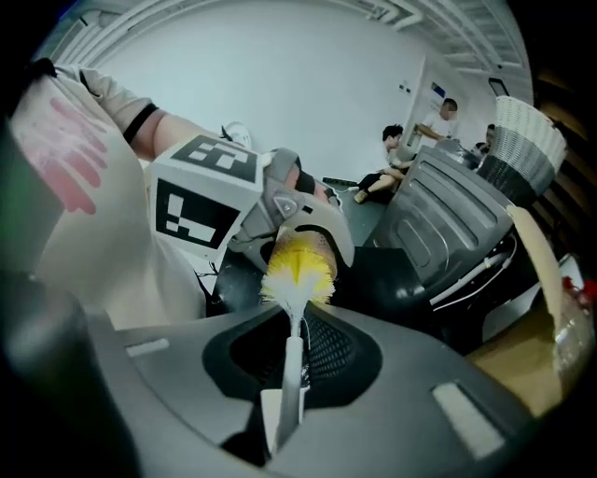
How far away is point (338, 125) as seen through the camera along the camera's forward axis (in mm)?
1386

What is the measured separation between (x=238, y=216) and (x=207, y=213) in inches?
0.78

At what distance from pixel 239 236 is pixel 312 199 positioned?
0.077m

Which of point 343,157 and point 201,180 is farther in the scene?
point 343,157

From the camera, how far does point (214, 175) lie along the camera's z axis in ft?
0.213

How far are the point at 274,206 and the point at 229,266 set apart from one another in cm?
23.6

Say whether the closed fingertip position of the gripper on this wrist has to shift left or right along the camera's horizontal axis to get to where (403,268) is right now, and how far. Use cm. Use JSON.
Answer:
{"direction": "right", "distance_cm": 29.8}

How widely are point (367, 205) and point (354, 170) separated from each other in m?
0.544

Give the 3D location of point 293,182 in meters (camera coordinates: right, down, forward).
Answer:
(-0.005, -0.046, 0.122)

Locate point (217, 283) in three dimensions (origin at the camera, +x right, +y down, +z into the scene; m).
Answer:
(-0.160, 0.097, 0.247)

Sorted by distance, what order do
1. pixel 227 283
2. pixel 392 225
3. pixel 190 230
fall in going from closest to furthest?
pixel 190 230 < pixel 227 283 < pixel 392 225

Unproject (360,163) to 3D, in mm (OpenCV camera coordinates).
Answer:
(859, -980, 1755)

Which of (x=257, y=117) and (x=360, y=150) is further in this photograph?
(x=360, y=150)

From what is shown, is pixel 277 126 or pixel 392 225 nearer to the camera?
pixel 392 225

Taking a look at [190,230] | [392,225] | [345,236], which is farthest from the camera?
[392,225]

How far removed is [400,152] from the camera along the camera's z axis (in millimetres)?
1557

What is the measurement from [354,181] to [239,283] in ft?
7.072

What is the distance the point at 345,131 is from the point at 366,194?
2.853 feet

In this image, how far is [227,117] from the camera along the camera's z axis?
1.211 meters

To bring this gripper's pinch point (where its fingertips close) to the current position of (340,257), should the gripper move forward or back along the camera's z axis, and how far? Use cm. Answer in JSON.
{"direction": "forward", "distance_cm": 4.9}

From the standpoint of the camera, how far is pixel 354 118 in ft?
4.311

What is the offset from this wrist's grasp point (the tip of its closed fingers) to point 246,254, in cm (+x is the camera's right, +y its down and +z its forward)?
(-5.7, -2.8, 6.0)

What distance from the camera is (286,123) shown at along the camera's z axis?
135.5cm

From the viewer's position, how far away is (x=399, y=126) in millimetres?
1326

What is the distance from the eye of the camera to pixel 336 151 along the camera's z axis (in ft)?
5.348

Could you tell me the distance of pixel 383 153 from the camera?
162.8 cm

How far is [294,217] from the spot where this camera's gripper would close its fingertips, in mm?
71
